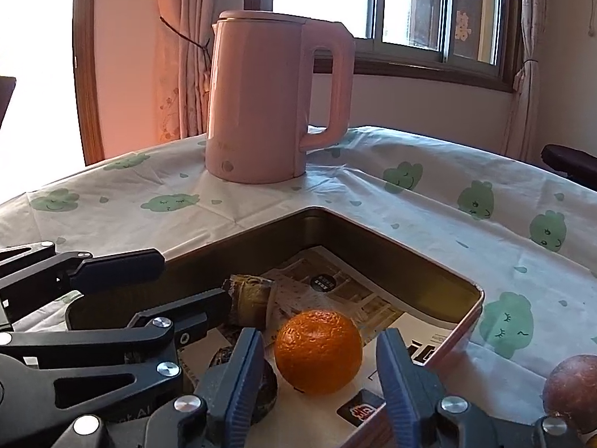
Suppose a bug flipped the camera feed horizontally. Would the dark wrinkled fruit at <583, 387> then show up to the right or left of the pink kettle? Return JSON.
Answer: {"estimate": "left"}
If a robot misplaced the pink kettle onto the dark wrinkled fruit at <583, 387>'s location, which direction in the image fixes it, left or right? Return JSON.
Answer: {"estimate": "left"}
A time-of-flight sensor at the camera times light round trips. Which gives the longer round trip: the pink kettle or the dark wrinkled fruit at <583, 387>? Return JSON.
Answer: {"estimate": "the pink kettle"}
